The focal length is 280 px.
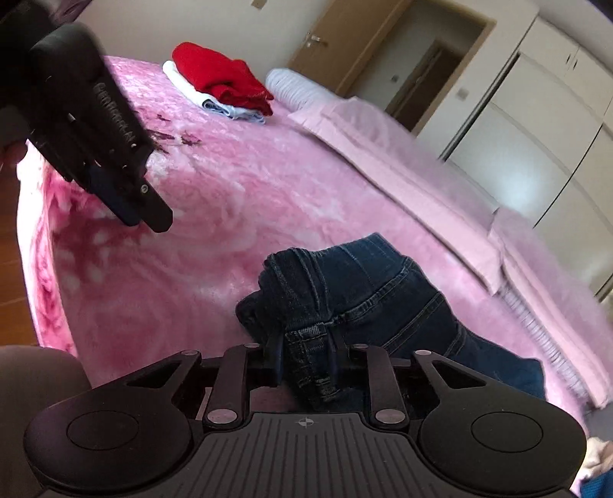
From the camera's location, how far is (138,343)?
0.411ft

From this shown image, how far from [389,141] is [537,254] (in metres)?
0.566

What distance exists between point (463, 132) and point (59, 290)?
2.490 metres

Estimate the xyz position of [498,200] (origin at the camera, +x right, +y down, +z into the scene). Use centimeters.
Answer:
(152.9, -53.2, 183.0)

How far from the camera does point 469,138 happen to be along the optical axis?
1846mm

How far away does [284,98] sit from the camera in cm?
92.9

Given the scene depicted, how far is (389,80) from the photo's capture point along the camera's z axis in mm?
2886

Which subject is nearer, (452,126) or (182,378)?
(182,378)

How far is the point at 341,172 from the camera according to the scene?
68.5cm

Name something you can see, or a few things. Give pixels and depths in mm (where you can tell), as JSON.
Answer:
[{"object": "dark blue jeans", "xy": [345, 290]}, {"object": "red folded garment", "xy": [222, 78], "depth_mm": 487}]

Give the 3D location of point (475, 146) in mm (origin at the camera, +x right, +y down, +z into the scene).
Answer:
(1369, -966, 1835)

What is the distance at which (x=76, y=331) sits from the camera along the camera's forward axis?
0.351 ft

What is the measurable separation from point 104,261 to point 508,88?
8.694 feet

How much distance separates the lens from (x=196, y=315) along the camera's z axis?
0.158 m

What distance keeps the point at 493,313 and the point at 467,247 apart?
18.2cm

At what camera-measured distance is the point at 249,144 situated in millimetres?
465

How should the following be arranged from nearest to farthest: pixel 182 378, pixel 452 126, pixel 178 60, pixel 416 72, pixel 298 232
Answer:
pixel 182 378 → pixel 298 232 → pixel 178 60 → pixel 452 126 → pixel 416 72

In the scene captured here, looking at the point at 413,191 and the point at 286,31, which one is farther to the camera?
the point at 286,31
